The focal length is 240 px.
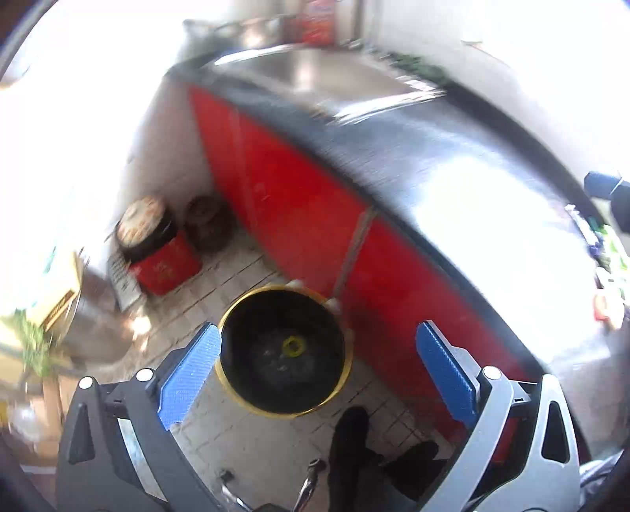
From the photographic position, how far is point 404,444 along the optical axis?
678mm

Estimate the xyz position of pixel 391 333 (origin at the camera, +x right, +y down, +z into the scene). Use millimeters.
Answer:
(154, 161, 463)

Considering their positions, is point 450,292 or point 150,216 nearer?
point 450,292

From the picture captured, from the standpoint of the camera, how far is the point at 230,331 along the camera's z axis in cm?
44.5

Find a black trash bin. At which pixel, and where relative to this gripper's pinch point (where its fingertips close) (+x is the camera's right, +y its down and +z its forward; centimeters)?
(236,391), offset (-13.7, 19.8, 22.1)

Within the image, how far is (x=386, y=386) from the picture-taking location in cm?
80.0

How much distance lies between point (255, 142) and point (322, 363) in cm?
55.8

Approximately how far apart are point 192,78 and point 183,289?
83.5 cm

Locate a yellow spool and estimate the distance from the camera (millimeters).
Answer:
(294,347), 616 millimeters

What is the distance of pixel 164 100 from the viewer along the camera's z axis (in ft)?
1.906

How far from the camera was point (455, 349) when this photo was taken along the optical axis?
0.081 m

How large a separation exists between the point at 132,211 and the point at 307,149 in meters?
0.790

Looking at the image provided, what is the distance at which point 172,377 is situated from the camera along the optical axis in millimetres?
64

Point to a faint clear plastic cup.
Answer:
(270, 357)

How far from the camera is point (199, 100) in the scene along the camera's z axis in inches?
22.19

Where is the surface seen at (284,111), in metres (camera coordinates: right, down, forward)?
(-0.046, -0.208, 0.304)

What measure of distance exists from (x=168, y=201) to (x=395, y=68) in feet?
3.239

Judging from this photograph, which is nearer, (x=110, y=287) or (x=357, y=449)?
(x=357, y=449)

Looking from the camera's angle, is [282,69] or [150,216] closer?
[282,69]

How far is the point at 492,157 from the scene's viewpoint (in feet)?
1.021
